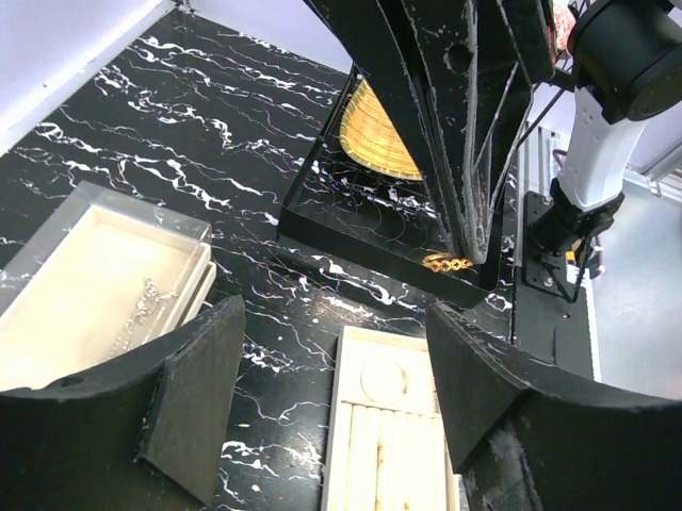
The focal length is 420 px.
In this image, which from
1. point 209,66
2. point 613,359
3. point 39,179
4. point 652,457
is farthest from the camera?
point 209,66

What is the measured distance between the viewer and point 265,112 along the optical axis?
0.679 m

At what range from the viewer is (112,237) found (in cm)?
44.6

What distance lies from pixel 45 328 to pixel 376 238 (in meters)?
0.400

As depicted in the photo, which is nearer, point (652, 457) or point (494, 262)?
point (652, 457)

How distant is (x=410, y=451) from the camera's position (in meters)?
0.437

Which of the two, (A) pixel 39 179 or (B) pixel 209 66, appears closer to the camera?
(A) pixel 39 179

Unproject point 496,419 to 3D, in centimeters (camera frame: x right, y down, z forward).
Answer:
(3.2, 3.3, 8.5)

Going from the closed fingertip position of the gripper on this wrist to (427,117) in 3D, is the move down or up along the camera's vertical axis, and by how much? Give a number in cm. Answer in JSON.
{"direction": "up", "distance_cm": 7.0}

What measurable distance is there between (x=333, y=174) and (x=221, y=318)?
54.2cm

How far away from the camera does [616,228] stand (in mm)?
738

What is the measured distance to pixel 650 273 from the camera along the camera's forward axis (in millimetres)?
698

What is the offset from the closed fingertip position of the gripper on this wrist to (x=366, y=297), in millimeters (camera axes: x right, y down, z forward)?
(32, 30, 392)

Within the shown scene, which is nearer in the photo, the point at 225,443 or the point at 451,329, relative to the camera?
the point at 451,329

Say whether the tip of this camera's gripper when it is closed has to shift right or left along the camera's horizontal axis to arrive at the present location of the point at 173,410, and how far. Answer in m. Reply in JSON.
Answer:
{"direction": "left", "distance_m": 0.033}

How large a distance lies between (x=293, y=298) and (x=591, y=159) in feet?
1.237

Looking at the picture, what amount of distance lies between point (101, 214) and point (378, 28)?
0.404 m

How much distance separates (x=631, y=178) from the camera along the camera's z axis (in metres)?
0.833

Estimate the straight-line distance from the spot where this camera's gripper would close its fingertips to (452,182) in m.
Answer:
0.065

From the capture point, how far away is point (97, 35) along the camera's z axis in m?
0.657

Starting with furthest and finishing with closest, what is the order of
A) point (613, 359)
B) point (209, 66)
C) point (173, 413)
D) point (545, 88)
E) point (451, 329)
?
point (545, 88)
point (209, 66)
point (613, 359)
point (451, 329)
point (173, 413)

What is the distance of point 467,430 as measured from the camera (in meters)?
0.103

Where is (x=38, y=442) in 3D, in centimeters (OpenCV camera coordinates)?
(-3.7, 2.2, 5.0)

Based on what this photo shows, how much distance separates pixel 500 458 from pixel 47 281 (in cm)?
44.8

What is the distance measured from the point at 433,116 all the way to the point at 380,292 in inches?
16.37

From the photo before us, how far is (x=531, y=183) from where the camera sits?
748 millimetres

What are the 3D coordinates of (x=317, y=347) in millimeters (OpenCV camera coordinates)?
(-30, 104, 489)
